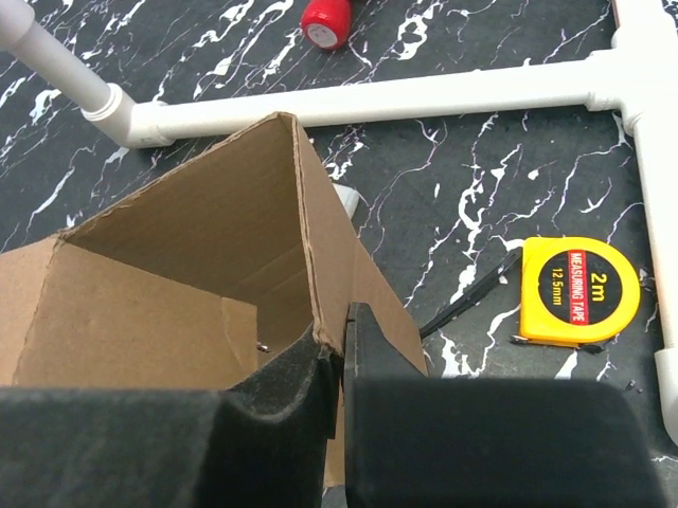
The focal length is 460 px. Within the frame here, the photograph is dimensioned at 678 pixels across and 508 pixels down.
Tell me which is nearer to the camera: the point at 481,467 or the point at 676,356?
the point at 481,467

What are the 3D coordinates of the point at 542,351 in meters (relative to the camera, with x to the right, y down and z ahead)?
(0.109, 0.053, 0.238)

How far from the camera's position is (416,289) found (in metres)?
0.27

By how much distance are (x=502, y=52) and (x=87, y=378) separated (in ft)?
1.03

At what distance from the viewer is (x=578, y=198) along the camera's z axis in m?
0.26

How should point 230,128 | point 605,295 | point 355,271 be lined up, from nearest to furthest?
point 355,271, point 605,295, point 230,128

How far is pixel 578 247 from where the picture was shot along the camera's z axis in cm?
23.1

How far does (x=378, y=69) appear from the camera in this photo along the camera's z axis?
1.125 feet

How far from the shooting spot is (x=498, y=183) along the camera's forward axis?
11.05 inches

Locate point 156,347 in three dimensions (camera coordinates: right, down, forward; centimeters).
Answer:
(-6.8, 3.5, 17.5)

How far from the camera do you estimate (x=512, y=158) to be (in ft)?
0.93

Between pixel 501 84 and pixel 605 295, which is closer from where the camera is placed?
pixel 605 295

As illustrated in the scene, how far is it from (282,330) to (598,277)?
16.7cm

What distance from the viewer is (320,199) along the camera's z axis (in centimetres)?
14.5

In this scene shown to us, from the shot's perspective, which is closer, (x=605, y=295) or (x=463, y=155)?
(x=605, y=295)

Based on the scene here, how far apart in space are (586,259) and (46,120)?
465mm

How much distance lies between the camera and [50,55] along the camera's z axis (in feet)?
0.97

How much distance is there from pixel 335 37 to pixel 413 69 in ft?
0.21

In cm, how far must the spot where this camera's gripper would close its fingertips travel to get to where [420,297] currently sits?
12.9

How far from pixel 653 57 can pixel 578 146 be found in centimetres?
6.0

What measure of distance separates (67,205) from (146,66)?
5.63 inches

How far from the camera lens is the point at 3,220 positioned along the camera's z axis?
0.40m

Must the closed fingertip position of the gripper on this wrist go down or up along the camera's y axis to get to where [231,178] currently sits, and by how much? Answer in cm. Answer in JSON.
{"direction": "up", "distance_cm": 4.6}

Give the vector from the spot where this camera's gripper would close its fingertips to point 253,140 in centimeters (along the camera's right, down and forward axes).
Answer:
(-3.0, -5.7, 0.5)

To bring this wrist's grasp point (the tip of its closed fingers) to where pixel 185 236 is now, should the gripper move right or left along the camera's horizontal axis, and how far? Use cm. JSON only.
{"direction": "left", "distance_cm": 6.0}

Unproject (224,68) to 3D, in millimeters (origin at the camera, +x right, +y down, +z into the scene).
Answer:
(-96, -156, 393)

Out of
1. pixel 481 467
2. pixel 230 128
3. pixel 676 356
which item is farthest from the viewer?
pixel 230 128
